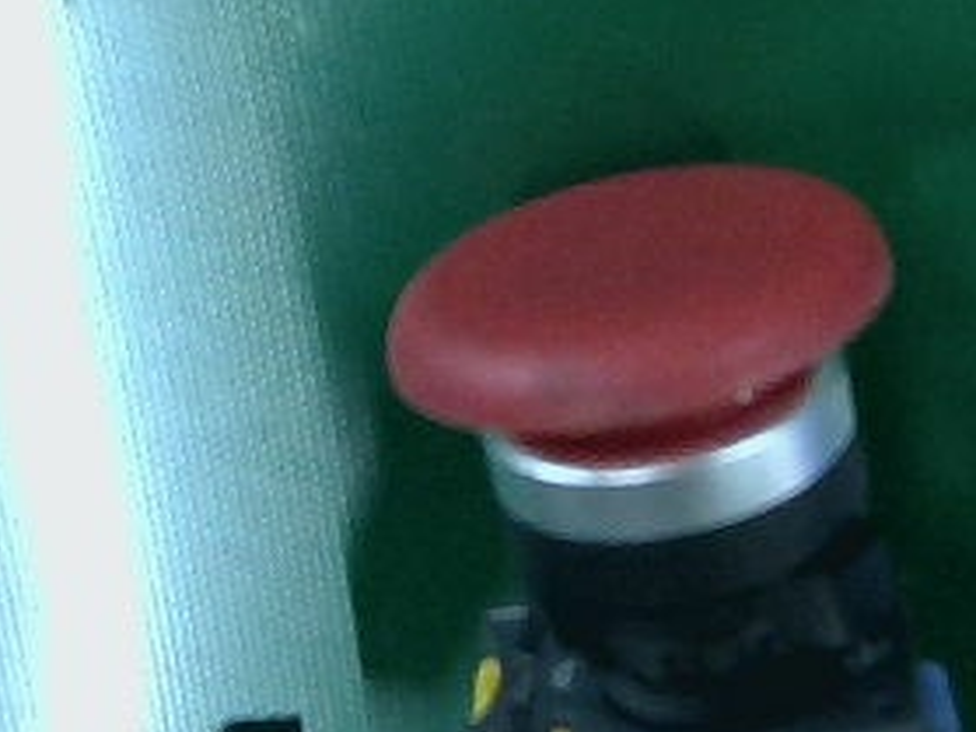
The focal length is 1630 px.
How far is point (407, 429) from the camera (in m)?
0.151
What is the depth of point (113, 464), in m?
0.153
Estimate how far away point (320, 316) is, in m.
0.148
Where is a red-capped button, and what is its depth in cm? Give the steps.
Pixel: (634, 313)
Endpoints: (391, 354), (889, 275)
Apparent size = √((889 − 391)² + (354 − 275)²) = 504 px
Actual size ≈ 4.1 cm
Distance = focal length × actual size / apparent size = 1630 × 4.1 / 504 = 13.3 cm
